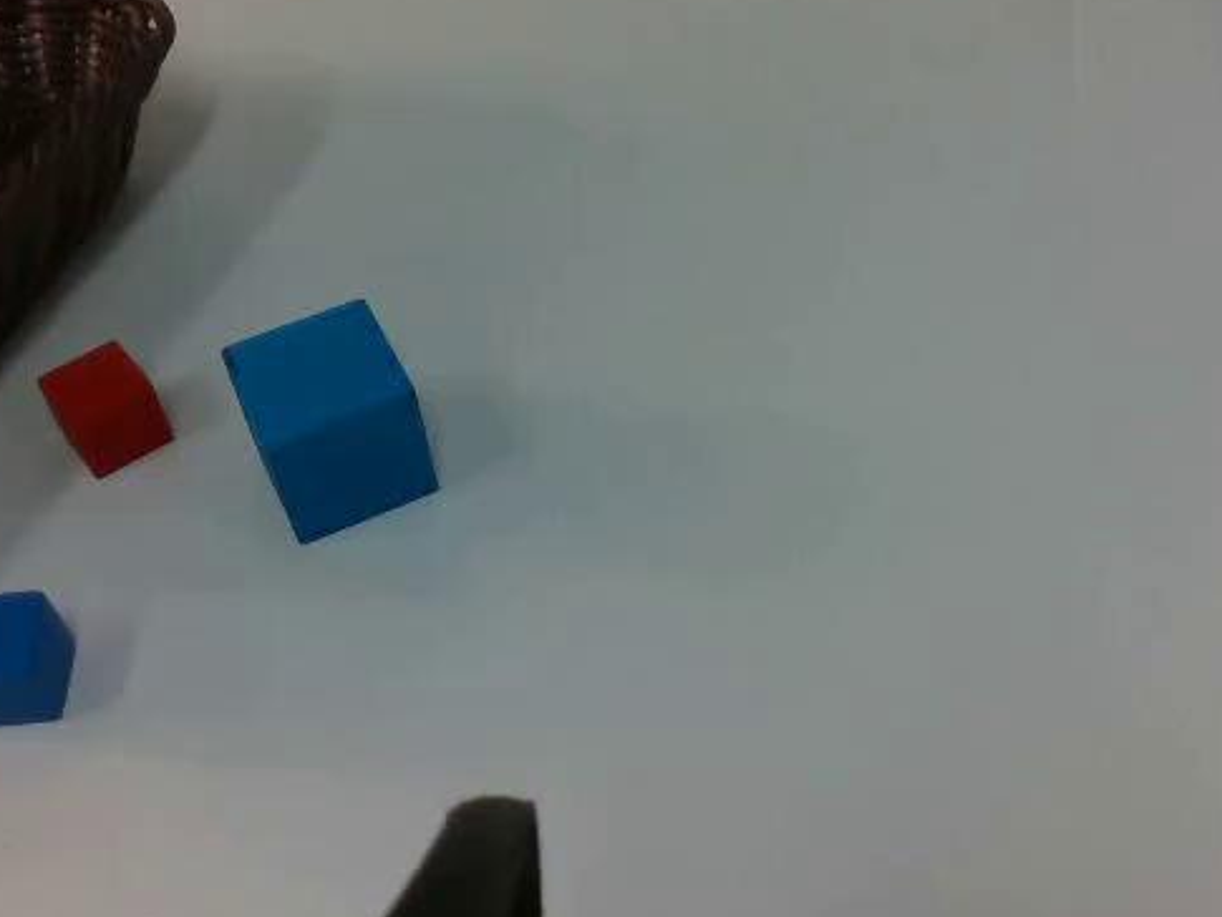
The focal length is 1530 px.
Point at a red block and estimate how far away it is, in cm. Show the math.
Location: (99, 394)
Edge pixels: (79, 356), (135, 460)
Apparent size = √((135 − 79)² + (460 − 356)²) = 118 px
True size ≈ 3.9 cm
Depth = focal length × true size ÷ apparent size = 1530 × 3.9 ÷ 118 = 50.6 cm
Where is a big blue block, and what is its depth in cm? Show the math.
Location: (323, 389)
Edge pixels: (298, 322), (373, 514)
Apparent size = √((373 − 298)² + (514 − 322)²) = 206 px
True size ≈ 6.6 cm
Depth = focal length × true size ÷ apparent size = 1530 × 6.6 ÷ 206 = 49.0 cm
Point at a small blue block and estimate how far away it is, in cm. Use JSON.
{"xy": [6, 653], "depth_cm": 44.3}
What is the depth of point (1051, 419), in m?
0.513
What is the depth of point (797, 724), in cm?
44.3
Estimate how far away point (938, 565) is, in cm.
47.7
